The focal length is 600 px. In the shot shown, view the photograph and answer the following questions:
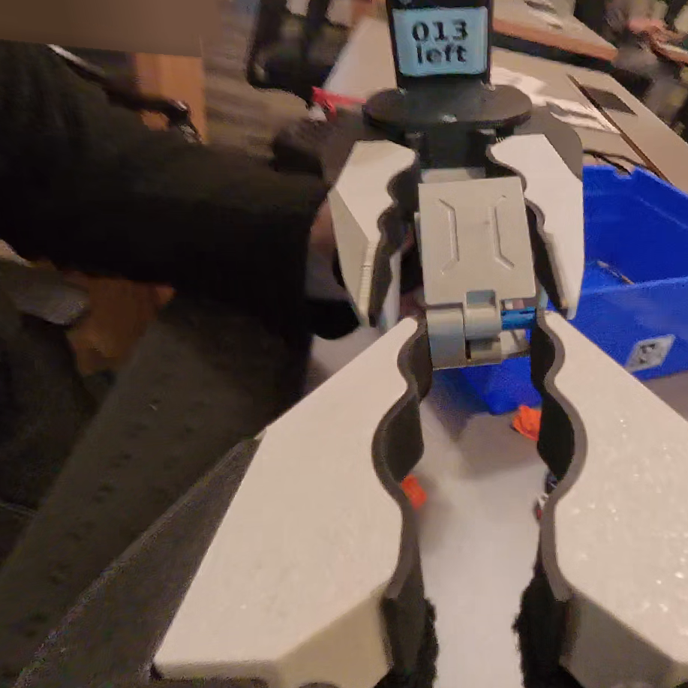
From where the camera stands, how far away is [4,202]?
16.76 inches

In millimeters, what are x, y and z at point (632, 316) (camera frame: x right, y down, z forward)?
(198, -18, 378)

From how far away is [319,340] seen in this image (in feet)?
1.450

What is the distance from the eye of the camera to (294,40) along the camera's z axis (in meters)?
2.234

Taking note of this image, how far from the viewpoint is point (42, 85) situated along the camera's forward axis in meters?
0.408

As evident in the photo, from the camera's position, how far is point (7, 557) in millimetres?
292

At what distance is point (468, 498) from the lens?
341 mm

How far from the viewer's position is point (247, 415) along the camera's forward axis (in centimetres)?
35.7

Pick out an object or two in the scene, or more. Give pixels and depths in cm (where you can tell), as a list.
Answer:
- grey brick assembly [469, 248]: 13.3 cm
- blue bin [656, 263]

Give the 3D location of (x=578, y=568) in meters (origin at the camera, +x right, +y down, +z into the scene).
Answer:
(0.029, 0.027, 0.067)

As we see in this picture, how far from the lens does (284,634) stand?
0.067m
